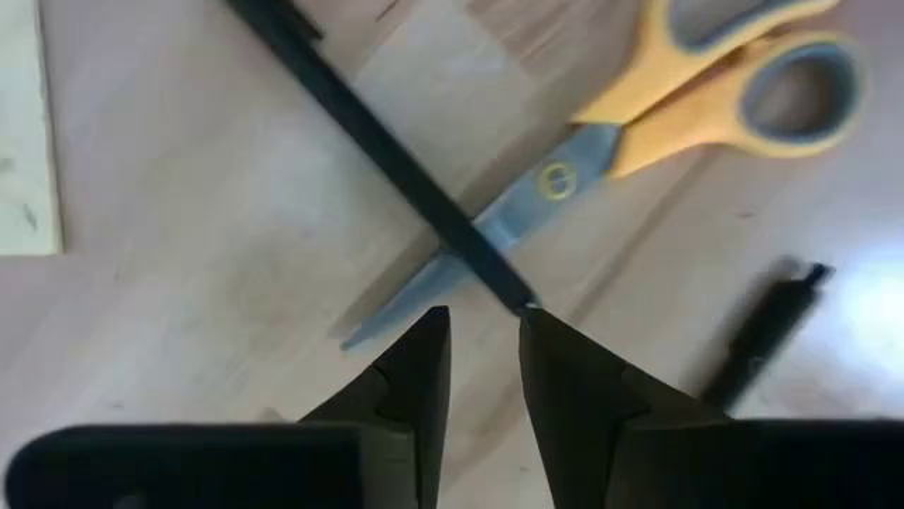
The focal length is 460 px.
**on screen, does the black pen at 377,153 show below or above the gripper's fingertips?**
above

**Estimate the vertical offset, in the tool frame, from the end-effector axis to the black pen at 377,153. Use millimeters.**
up 37

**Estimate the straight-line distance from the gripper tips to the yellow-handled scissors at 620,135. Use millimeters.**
75

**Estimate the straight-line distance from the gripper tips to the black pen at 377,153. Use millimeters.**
57

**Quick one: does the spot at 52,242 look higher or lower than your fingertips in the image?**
higher

